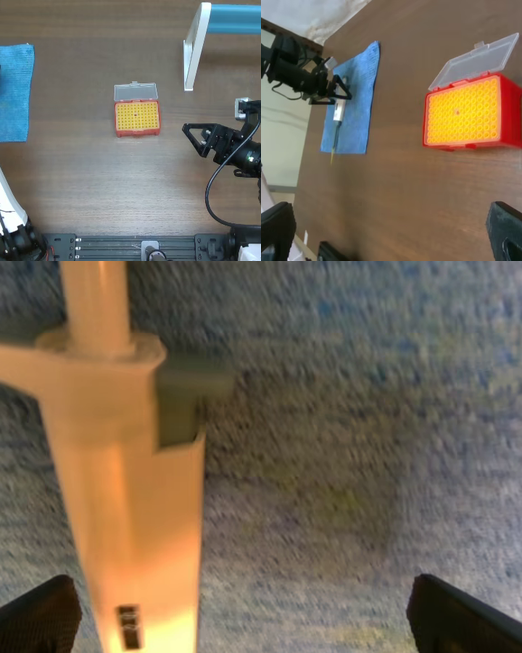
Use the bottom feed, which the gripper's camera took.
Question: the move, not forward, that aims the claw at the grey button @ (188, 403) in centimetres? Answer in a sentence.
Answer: The in-plane displacement between the gripper axis and the grey button @ (188, 403) amounts to 1.0cm to the left and 5.2cm up.

